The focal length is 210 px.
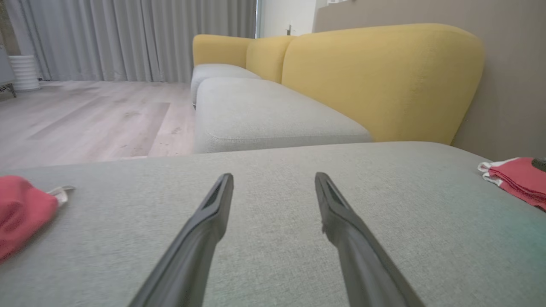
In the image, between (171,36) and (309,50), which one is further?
(171,36)

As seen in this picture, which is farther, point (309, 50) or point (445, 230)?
point (309, 50)

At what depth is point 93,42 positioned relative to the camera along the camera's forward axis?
2.64 m

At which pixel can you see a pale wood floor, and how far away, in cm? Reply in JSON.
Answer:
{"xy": [85, 119], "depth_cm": 148.3}

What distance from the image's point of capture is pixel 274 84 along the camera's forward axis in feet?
4.27

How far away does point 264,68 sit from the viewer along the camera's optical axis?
1860mm

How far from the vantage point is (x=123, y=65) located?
2865 millimetres

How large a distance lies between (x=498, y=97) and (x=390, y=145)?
532 millimetres

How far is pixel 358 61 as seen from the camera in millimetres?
811

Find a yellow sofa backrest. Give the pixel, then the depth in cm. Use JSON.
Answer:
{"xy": [384, 77], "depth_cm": 69.9}

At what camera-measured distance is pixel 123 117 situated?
157.4 centimetres

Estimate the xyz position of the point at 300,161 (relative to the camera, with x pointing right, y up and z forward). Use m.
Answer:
(0.045, 0.002, 0.348)

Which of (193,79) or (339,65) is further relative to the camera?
(193,79)

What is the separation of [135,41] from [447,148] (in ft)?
11.97

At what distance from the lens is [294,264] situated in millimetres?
174

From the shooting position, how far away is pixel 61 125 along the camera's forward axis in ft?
4.41

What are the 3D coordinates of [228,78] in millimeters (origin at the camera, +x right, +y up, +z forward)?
(-280, 531, 1305)

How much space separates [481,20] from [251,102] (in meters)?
0.85

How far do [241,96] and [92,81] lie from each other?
3149 mm

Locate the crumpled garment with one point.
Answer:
(21, 209)
